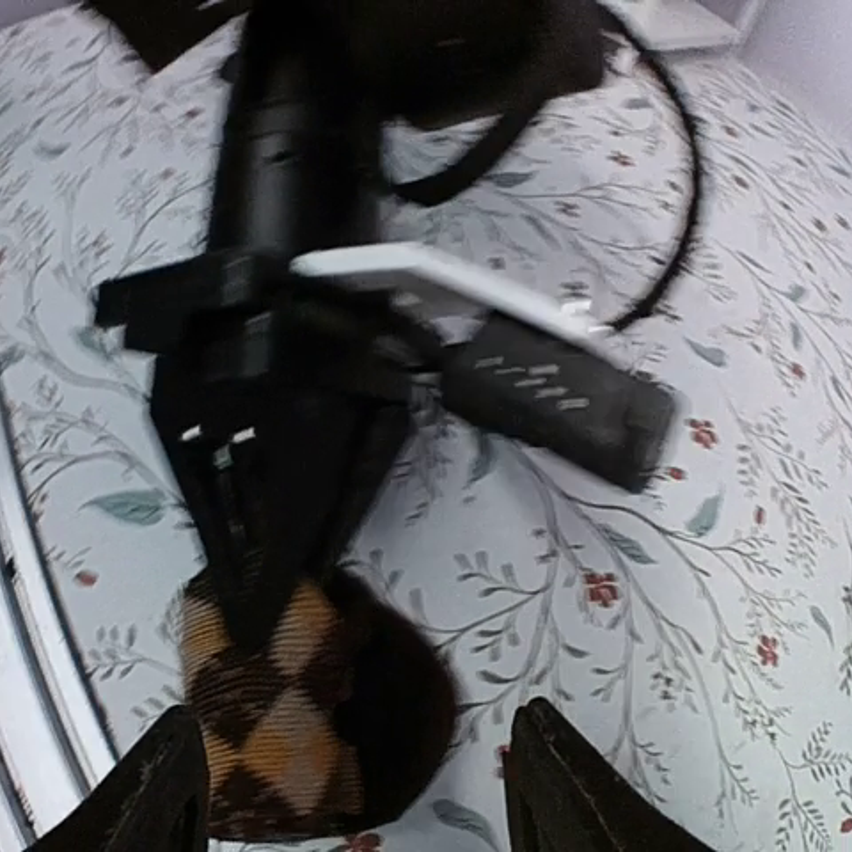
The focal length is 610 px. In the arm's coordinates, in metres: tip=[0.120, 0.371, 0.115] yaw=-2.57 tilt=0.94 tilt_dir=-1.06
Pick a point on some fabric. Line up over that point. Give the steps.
Fabric: pixel (716, 622)
Where the gripper would land: (339, 727)
Gap right in the picture ≈ 0.156 m
Gap up in the picture ≈ 0.024 m
Picture right, in the arm's axes = (cos(yaw), sin(yaw)) = (cos(-2.57), sin(-2.57)) = (-0.841, -0.541)
Picture up, in the arm's axes = (-sin(yaw), cos(yaw)) = (0.541, -0.841)
Move = gap right × picture right + gap up × picture up = 0.156 × (-0.841, -0.541) + 0.024 × (0.541, -0.841) = (-0.118, -0.105) m
New position = tip + move = (0.120, 0.371) + (-0.118, -0.105) = (0.002, 0.266) m
Length of the move = √((-0.118)² + (-0.105)²) = 0.158 m
Already lined up (within 0.02 m)? 0.158 ≥ 0.02, so no
